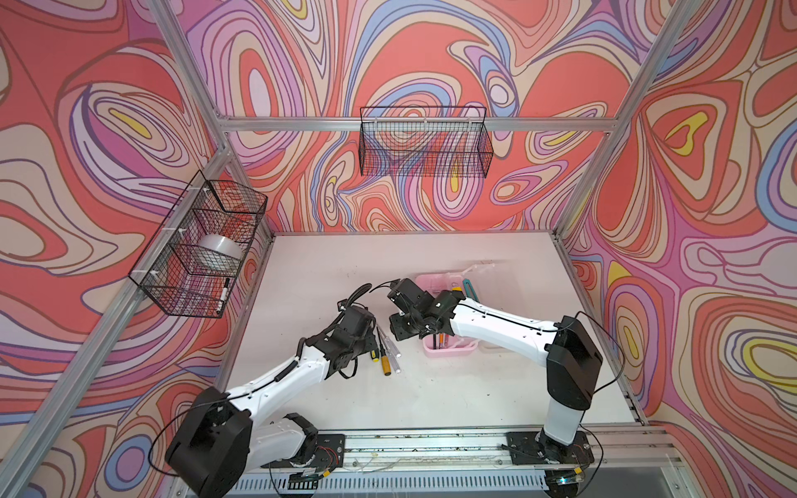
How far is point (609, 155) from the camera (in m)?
0.989
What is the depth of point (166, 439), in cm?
71.1
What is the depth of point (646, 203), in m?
0.831
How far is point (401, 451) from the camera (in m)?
0.760
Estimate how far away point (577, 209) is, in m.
1.172
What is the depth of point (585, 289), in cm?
111.8
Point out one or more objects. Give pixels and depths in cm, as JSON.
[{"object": "silver tape roll", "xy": [219, 247], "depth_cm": 74.5}]
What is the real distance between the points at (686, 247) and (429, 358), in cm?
69.2
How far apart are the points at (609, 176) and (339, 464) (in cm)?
116.3
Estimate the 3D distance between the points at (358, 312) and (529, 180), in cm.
83.2
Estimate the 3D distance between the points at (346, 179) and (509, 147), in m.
0.571
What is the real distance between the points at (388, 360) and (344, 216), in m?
0.607
